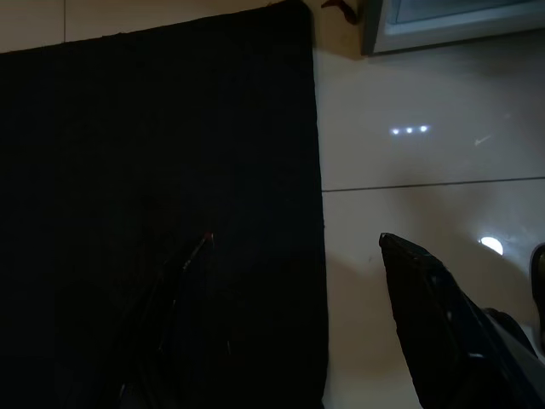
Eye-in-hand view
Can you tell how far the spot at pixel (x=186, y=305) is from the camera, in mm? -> 83
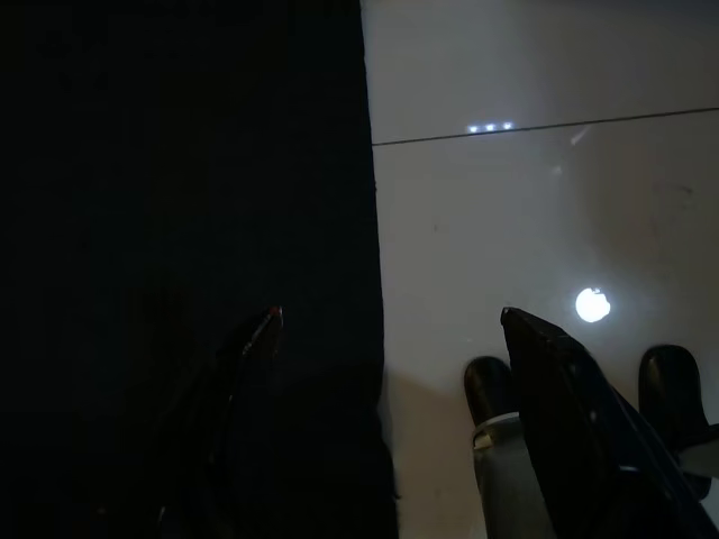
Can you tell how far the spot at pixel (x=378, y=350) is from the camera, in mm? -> 603
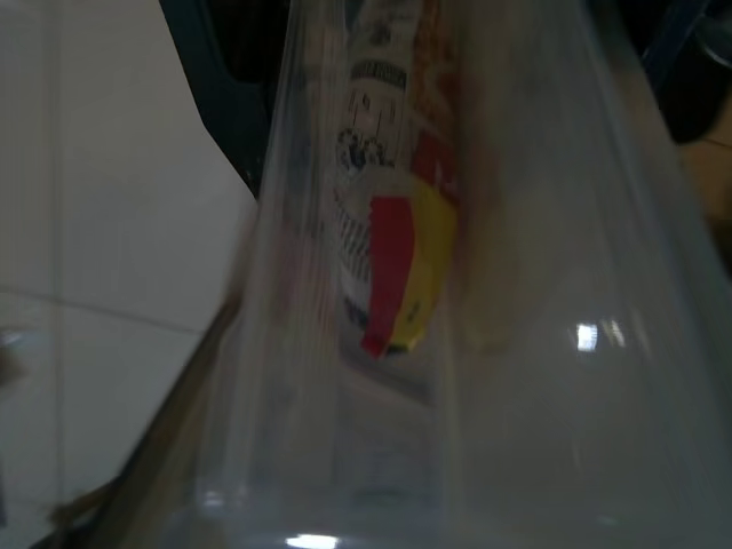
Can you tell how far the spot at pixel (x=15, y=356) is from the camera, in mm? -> 570
